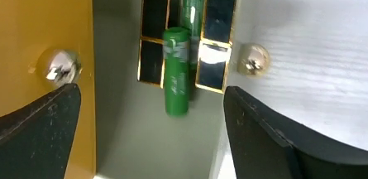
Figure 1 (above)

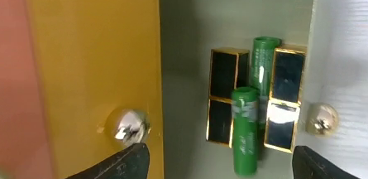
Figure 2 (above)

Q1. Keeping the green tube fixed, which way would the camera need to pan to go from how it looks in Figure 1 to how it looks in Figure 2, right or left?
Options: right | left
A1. left

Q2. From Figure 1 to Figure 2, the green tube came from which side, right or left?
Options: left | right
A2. left

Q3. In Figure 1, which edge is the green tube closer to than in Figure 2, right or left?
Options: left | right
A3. left

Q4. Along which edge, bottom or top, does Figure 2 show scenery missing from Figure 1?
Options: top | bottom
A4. top

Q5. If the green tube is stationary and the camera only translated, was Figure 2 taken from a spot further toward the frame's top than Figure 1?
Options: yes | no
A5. yes

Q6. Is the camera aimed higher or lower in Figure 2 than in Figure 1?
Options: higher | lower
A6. higher

